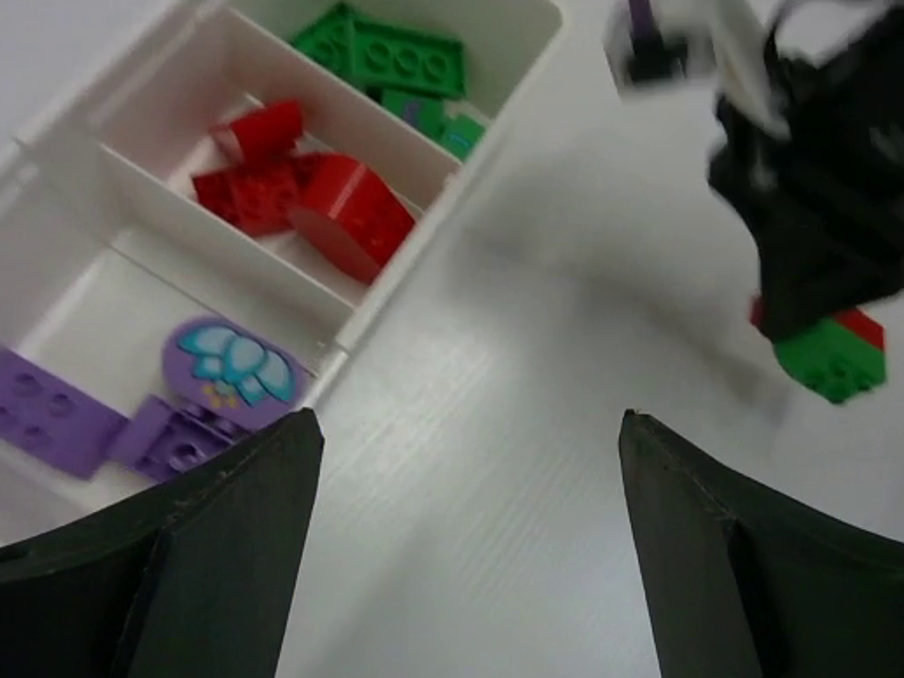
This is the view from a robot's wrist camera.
1. If the gripper were directly over the small purple plastic lego brick at <27, 406> but should be over the green lego at <424, 112>, which way should it shift to correct the error, right or left?
A: left B: right
B
2. If a pointer landed on the small purple plastic lego brick at <27, 406> when it was meant for the green lego at <424, 112>, which direction would correct it, right or left?
A: right B: left
A
